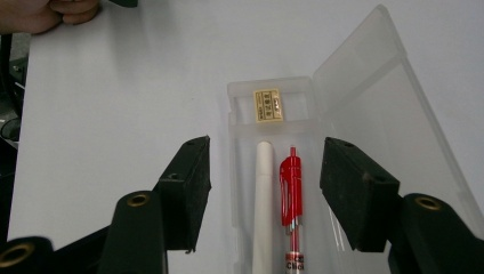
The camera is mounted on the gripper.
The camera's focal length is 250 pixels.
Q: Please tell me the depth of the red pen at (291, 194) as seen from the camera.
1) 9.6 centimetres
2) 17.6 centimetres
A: 2)
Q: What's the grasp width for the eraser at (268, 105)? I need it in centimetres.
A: 2.2 centimetres.
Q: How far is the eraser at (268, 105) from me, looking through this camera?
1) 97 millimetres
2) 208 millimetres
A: 2)
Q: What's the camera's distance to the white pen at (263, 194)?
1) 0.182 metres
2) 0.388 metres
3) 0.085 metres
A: 1)
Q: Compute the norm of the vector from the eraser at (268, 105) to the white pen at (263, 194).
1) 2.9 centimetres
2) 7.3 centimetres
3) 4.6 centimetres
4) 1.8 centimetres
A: 2)
